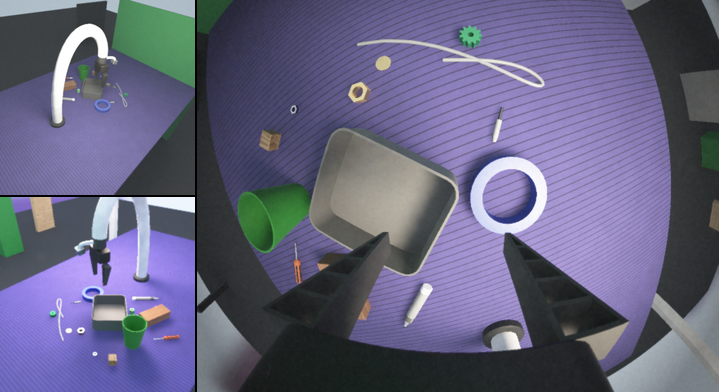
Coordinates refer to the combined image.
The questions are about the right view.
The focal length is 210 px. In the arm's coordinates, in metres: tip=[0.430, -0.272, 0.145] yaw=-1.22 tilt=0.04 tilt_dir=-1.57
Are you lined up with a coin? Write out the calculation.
Coin: pixel (383, 63)
Where the gripper would land: (448, 194)
Offset right in the image ≈ -0.088 m
Offset up in the image ≈ 0.189 m
Image right, in the arm's axes = (cos(yaw), sin(yaw)) = (cos(-1.22), sin(-1.22)) = (0.344, -0.939)
Image up, in the arm's axes = (-sin(yaw), cos(yaw)) = (0.939, 0.344)
Move = offset right * image right + offset up * image up = -0.088 * (0.344, -0.939) + 0.189 * (0.939, 0.344) = (0.147, 0.148) m
Goal = tip + move = (0.430, -0.272) + (0.147, 0.148) = (0.577, -0.124) m
Length of the move = sqrt(0.147^2 + 0.148^2) = 0.209 m
Lined up (within 0.02 m)? 0.209 >= 0.02, so no
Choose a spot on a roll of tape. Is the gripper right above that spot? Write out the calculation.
Roll of tape: pixel (528, 210)
Where the gripper would land: (448, 194)
Offset right in the image ≈ 0.113 m
Offset up in the image ≈ -0.021 m
Image right, in the arm's axes = (cos(yaw), sin(yaw)) = (cos(-1.22), sin(-1.22)) = (0.344, -0.939)
Image up, in the arm's axes = (-sin(yaw), cos(yaw)) = (0.939, 0.344)
Move = offset right * image right + offset up * image up = 0.113 * (0.344, -0.939) + (-0.021) * (0.939, 0.344) = (0.019, -0.113) m
Goal = tip + move = (0.430, -0.272) + (0.019, -0.113) = (0.449, -0.385) m
Length of the move = sqrt(0.019^2 + (-0.113)^2) = 0.115 m
Lined up (within 0.02 m)? 0.115 >= 0.02, so no
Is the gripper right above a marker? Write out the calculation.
Marker: pixel (417, 304)
Where the gripper would land: (448, 194)
Offset right in the image ≈ -0.058 m
Offset up in the image ≈ -0.191 m
Image right, in the arm's axes = (cos(yaw), sin(yaw)) = (cos(-1.22), sin(-1.22)) = (0.344, -0.939)
Image up, in the arm's axes = (-sin(yaw), cos(yaw)) = (0.939, 0.344)
Move = offset right * image right + offset up * image up = -0.058 * (0.344, -0.939) + (-0.191) * (0.939, 0.344) = (-0.199, -0.011) m
Goal = tip + move = (0.430, -0.272) + (-0.199, -0.011) = (0.231, -0.283) m
Length of the move = sqrt((-0.199)^2 + (-0.011)^2) = 0.199 m
Lined up (within 0.02 m)? 0.199 >= 0.02, so no
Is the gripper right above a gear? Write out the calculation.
Gear: pixel (470, 34)
Where the gripper would land: (448, 194)
Offset right in the image ≈ 0.031 m
Offset up in the image ≈ 0.224 m
Image right, in the arm's axes = (cos(yaw), sin(yaw)) = (cos(-1.22), sin(-1.22)) = (0.344, -0.939)
Image up, in the arm's axes = (-sin(yaw), cos(yaw)) = (0.939, 0.344)
Move = offset right * image right + offset up * image up = 0.031 * (0.344, -0.939) + 0.224 * (0.939, 0.344) = (0.221, 0.048) m
Goal = tip + move = (0.430, -0.272) + (0.221, 0.048) = (0.651, -0.224) m
Length of the move = sqrt(0.221^2 + 0.048^2) = 0.226 m
Lined up (within 0.02 m)? 0.226 >= 0.02, so no
